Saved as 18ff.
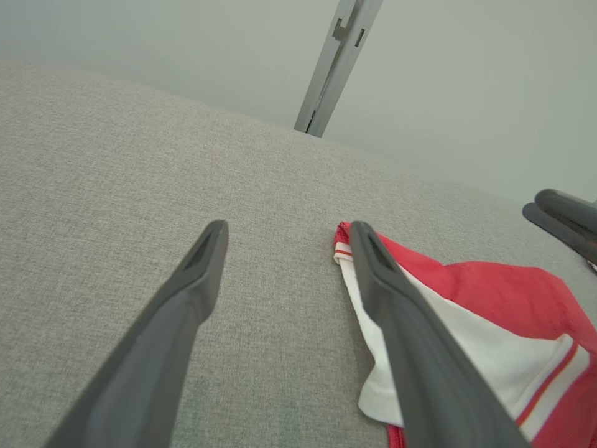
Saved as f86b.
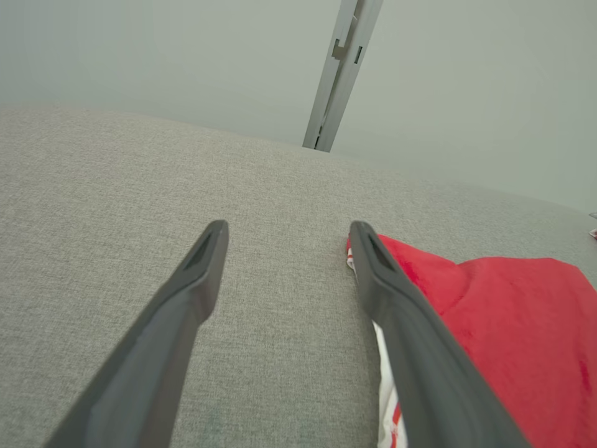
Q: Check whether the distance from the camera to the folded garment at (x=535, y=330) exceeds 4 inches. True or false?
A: True
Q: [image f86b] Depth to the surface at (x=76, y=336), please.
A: 6.4 inches
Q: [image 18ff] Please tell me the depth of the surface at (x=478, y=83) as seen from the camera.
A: 28.1 inches
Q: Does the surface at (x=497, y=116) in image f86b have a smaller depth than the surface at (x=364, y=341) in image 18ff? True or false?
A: False
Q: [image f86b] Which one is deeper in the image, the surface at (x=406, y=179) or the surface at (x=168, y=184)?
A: The surface at (x=406, y=179)
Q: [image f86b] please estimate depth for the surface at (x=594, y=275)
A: 14.3 inches
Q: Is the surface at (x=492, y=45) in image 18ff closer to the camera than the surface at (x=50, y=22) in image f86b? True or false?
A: False
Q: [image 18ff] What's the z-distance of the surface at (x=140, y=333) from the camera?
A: 2.5 inches
